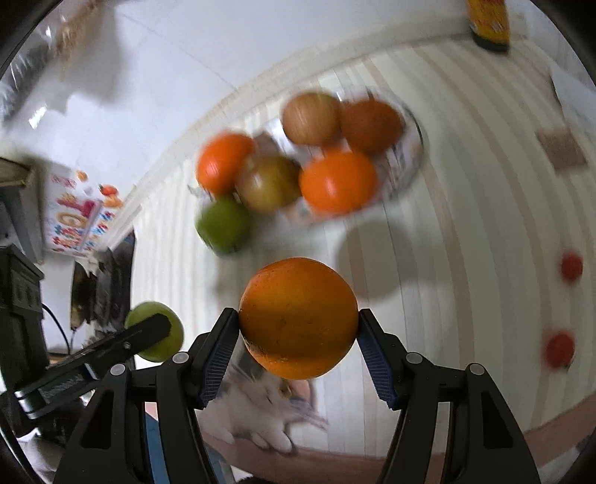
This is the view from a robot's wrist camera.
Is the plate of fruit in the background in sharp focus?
No, the plate of fruit appears blurry.
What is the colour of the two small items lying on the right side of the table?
Red
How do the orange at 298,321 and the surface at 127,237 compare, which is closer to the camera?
orange at 298,321
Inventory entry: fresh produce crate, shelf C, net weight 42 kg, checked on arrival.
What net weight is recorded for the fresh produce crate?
42 kg
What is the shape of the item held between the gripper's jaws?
The held item is round, like a ball.
